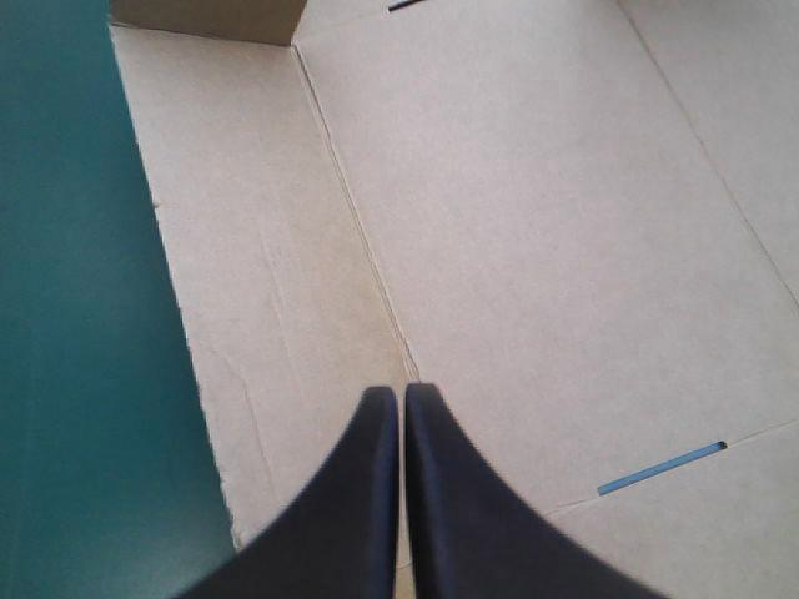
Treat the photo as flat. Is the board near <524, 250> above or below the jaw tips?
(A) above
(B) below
(A)
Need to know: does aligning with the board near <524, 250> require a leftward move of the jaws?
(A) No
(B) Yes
(A)
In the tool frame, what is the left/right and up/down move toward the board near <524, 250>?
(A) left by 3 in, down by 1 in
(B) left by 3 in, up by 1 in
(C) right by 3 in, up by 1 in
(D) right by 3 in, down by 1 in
(D)
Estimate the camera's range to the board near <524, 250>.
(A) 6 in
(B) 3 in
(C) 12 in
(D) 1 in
(C)
